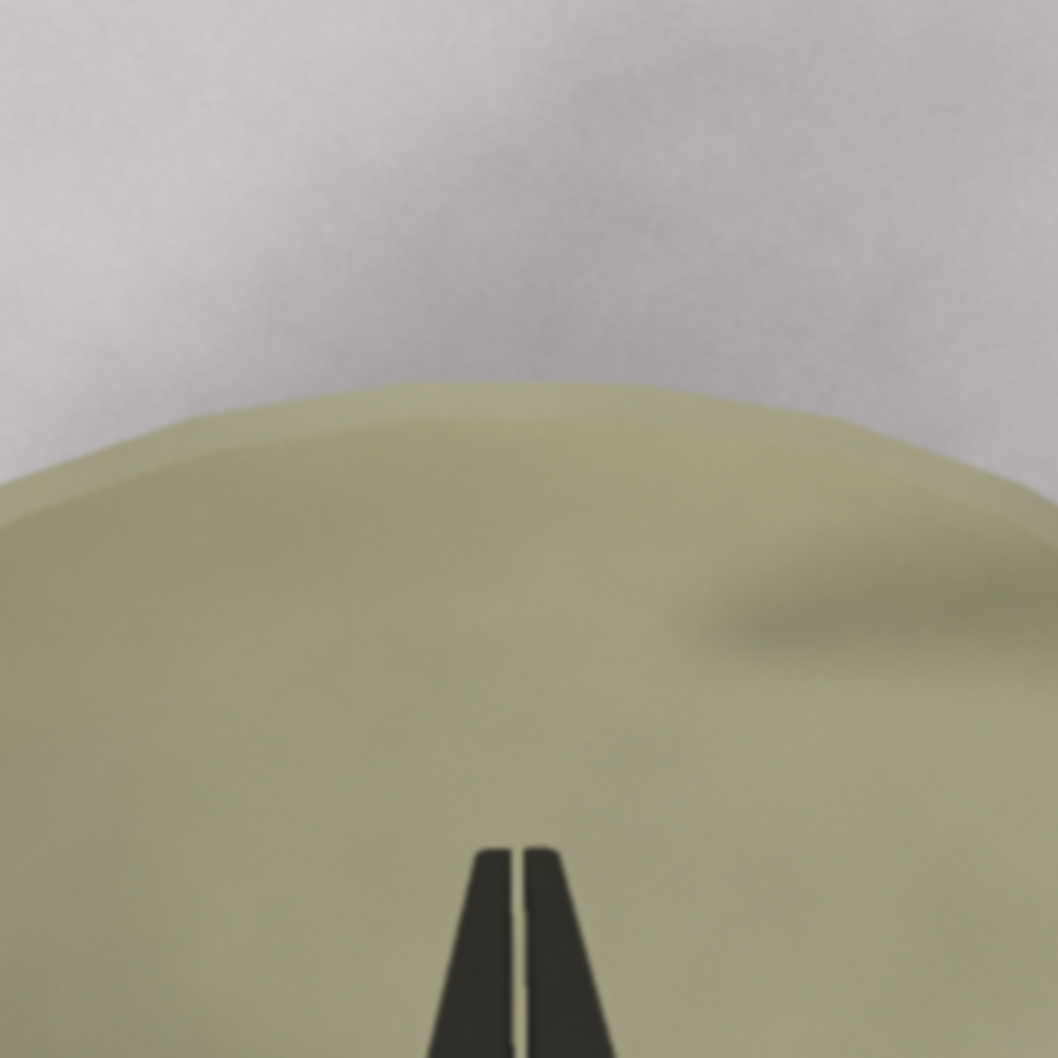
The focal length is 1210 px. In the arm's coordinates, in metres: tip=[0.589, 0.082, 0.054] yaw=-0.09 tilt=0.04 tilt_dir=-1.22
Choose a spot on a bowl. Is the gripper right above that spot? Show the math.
Bowl: pixel (435, 658)
Where the gripper would land: (512, 746)
Gap right in the image ≈ -0.009 m
Gap up in the image ≈ 0.013 m
Image right, in the arm's axes = (cos(yaw), sin(yaw)) = (cos(-0.09), sin(-0.09)) = (0.996, -0.090)
Image up, in the arm's axes = (-sin(yaw), cos(yaw)) = (0.090, 0.996)
Move = gap right × image right + gap up × image up = -0.009 × (0.996, -0.090) + 0.013 × (0.090, 0.996) = (-0.008, 0.014) m
Goal = tip + move = (0.589, 0.082) + (-0.008, 0.014) = (0.581, 0.096) m
Length of the move = √((-0.008)² + 0.014²) = 0.016 m
Lined up (within 0.02 m)? 0.016 < 0.02, so yes
